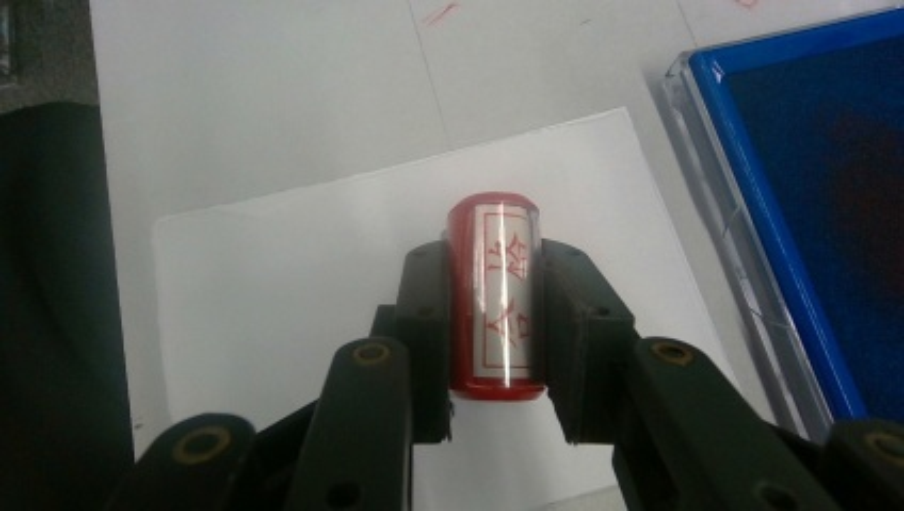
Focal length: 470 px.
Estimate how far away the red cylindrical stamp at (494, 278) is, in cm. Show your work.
Actual size ≈ 4.1 cm
Endpoints: (493, 192), (496, 399)
Size in the image = √((496 - 493)² + (399 - 192)²) = 207 px
Distance = focal length · actual size / size in the image = 470 · 4.1 / 207 = 9.3 cm
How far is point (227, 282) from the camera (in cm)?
13.6
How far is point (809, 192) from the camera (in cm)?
13.1
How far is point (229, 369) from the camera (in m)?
0.131
